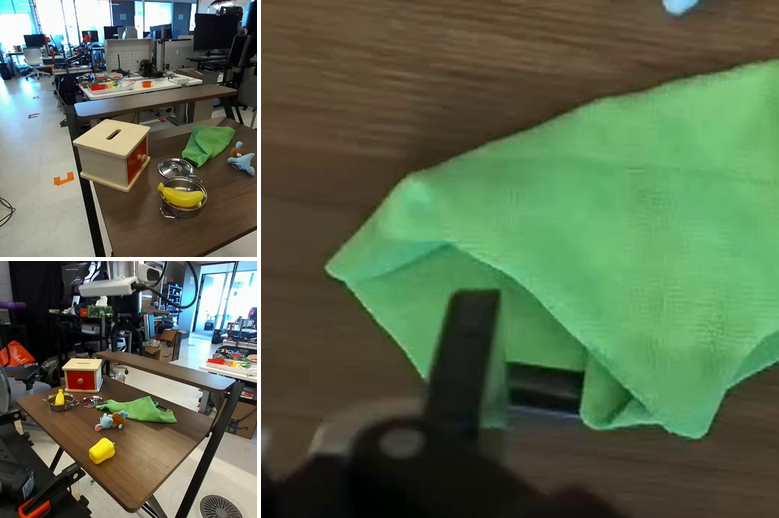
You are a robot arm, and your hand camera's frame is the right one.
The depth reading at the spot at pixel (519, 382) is 44 centimetres.
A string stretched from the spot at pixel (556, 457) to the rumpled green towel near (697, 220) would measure 14 centimetres.
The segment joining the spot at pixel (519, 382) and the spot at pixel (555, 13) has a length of 15 centimetres.
